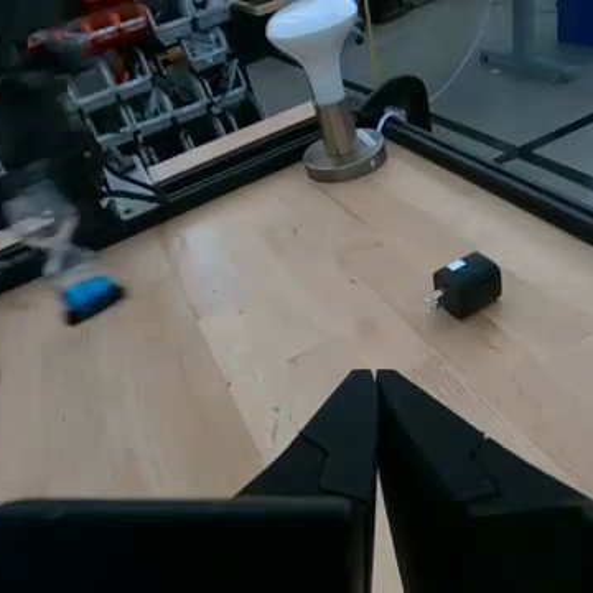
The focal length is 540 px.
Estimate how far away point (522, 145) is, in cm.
228.5
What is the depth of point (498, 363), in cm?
35.3
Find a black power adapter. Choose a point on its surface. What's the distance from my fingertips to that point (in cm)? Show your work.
Where the fingertips would meet: pixel (372, 392), depth ≈ 10.9 cm
Black power adapter: pixel (466, 284), depth ≈ 37.6 cm
Forward = object depth − fingertip depth = 37.6 − 10.9 = 26.7 cm
Right of the fingertips ≈ 9.2 cm
Down from the fingertips ≈ -3.1 cm
Straight-line distance = √(forward² + right² + down²) = √(26.7² + 9.2² + (-3.1)²) = 28.4 cm
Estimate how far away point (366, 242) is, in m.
0.498
